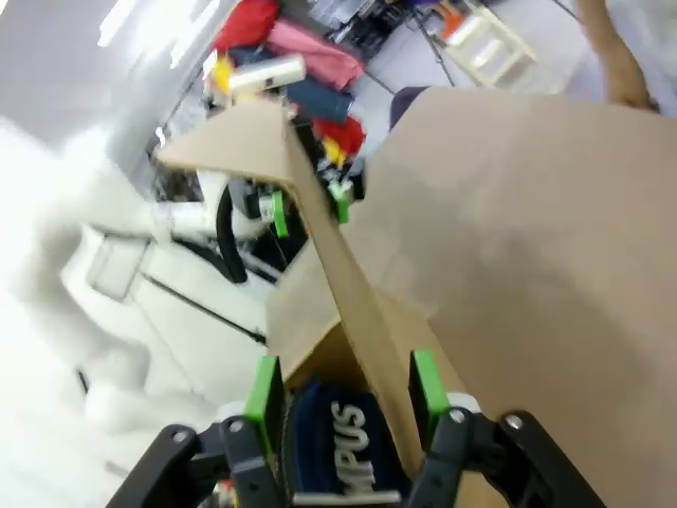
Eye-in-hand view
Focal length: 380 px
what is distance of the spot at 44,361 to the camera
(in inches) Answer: around 46.7 inches
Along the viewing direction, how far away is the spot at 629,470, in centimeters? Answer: around 15.1 centimeters
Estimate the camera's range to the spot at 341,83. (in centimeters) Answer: around 169.8 centimeters
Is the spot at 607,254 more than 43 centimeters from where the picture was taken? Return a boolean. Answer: false
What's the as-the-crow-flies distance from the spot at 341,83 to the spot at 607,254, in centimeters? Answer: around 169.7 centimeters
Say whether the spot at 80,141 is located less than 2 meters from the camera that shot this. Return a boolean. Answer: false
